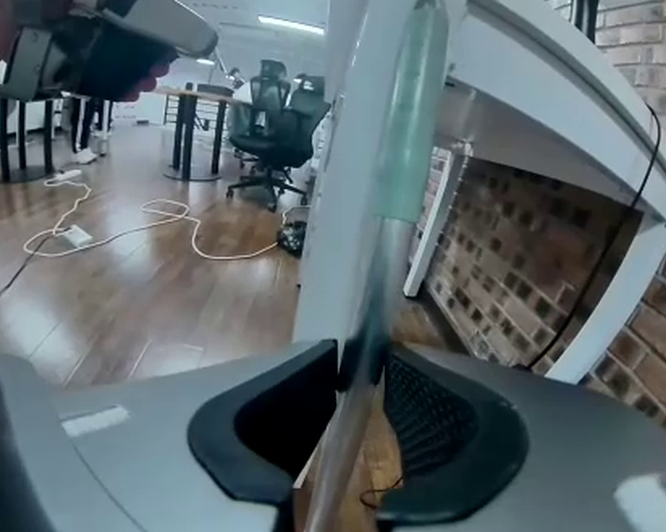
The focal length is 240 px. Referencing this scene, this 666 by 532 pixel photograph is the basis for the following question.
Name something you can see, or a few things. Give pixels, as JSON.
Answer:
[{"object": "broom handle", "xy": [387, 173]}, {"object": "table leg", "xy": [341, 26]}]

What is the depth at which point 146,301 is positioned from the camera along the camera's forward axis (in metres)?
0.768

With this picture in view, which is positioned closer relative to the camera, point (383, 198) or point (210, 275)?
point (383, 198)

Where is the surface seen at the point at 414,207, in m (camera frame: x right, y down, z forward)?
(0.029, -0.021, 0.083)

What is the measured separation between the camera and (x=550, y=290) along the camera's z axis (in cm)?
48.3

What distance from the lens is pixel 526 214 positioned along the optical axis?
561 millimetres

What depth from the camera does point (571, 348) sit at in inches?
13.45

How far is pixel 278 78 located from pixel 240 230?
1837 millimetres

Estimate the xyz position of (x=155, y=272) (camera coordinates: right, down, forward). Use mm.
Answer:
(-714, 48, 900)

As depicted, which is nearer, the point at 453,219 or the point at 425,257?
the point at 453,219

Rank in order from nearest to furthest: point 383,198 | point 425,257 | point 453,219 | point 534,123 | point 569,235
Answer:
point 383,198
point 534,123
point 569,235
point 453,219
point 425,257

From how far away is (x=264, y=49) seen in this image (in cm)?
393.3

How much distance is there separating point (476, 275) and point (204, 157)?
3230mm

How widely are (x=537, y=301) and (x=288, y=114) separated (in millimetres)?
1723

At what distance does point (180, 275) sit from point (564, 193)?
51.42 inches

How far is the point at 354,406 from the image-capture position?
0.363 feet

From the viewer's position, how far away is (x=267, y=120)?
7.695 feet

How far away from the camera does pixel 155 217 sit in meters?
1.264
